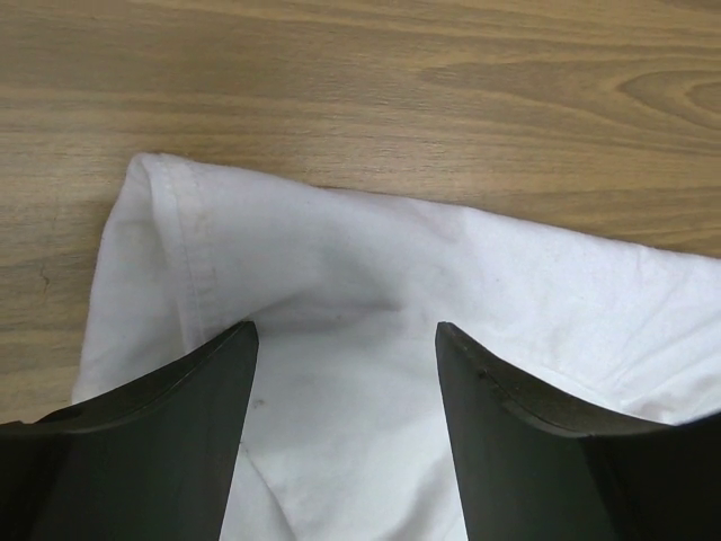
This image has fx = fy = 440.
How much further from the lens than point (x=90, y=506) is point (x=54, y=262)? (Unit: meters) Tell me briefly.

About 0.067 meters further away.

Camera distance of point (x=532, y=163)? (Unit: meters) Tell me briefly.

Point (x=532, y=163) sits about 0.185 meters away.

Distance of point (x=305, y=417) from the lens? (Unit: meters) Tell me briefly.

That's 0.165 meters.

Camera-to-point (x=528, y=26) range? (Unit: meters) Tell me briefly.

About 0.168 meters from the camera.

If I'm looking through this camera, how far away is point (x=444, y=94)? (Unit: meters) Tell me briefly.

About 0.162 meters from the camera.

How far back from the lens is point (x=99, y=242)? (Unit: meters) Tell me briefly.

Approximately 0.133 meters.

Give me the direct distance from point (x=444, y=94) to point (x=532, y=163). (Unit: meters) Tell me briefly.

0.051 meters or so.

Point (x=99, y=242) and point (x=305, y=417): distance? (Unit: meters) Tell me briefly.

0.092 meters or so.

